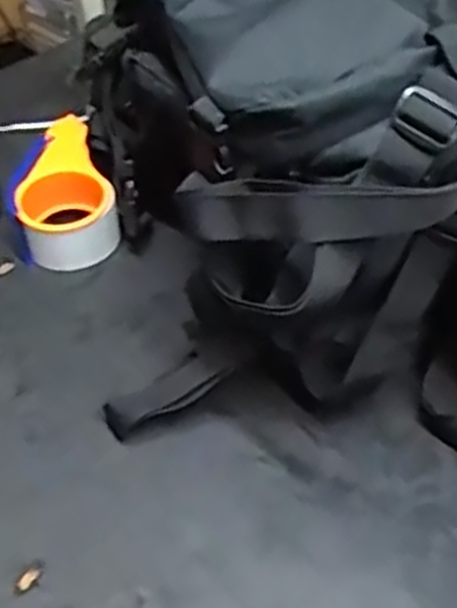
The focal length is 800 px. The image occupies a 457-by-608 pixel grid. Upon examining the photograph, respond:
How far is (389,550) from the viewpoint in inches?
18.88

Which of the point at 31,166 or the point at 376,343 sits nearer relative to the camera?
the point at 376,343

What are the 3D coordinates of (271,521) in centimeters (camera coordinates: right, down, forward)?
(2.7, 13.4, 50.0)

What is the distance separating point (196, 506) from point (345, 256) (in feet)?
0.642

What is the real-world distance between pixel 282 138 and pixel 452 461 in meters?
0.245

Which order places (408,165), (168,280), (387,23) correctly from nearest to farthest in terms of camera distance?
1. (408,165)
2. (387,23)
3. (168,280)

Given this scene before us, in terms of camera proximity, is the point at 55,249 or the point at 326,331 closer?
the point at 326,331

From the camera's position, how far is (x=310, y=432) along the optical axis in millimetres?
556

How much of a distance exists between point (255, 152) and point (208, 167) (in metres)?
0.028

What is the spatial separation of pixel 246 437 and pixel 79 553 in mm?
129

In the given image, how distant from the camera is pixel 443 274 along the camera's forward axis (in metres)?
0.491

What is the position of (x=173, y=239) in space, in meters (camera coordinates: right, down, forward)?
(-0.048, -0.056, 0.697)

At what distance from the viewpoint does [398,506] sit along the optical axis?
1.651ft

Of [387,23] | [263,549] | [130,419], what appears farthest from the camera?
[130,419]

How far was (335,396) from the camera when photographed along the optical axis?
52.4 cm

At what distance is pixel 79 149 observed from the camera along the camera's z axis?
0.718m

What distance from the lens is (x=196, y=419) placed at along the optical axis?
0.564 meters

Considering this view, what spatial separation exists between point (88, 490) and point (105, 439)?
3.8 cm

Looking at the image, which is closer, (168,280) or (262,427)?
(262,427)

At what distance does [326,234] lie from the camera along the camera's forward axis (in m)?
0.419

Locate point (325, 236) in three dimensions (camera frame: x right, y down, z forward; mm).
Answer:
(51, -35, 420)

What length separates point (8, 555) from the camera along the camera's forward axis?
1.637ft

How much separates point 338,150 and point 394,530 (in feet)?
0.765
